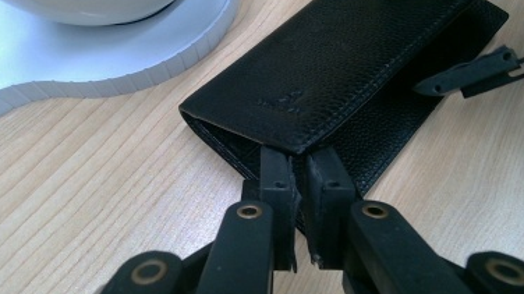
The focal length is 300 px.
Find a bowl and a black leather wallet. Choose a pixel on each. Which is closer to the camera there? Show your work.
Bowl: at (73, 2), depth ≈ 13.2 cm
Black leather wallet: at (315, 91), depth ≈ 11.1 cm
Compare the depths: 11.1 < 13.2
Closer to the camera: black leather wallet
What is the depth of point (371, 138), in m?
0.16
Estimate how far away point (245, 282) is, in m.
0.05
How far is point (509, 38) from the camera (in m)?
0.20
